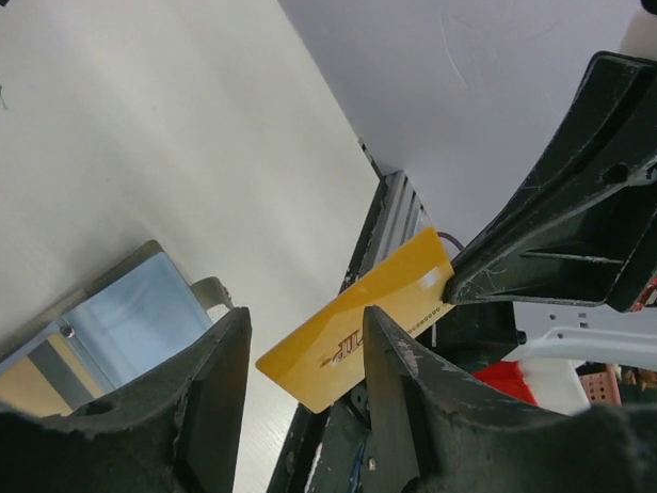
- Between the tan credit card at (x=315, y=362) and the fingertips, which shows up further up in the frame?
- The fingertips
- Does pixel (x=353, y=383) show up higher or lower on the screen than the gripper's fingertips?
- Lower
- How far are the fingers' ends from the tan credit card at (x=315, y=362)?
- Approximately 4.8 centimetres
